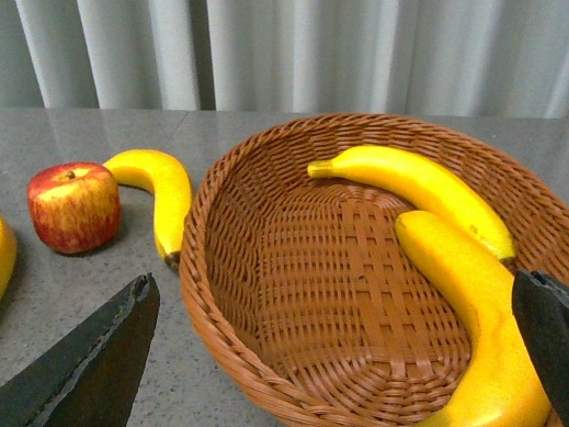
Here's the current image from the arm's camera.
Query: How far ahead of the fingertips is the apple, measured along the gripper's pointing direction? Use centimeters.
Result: 20.5 cm.
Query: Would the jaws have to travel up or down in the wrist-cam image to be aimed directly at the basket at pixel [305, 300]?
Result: Down.
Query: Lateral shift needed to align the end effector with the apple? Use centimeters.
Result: Left 17.2 cm.
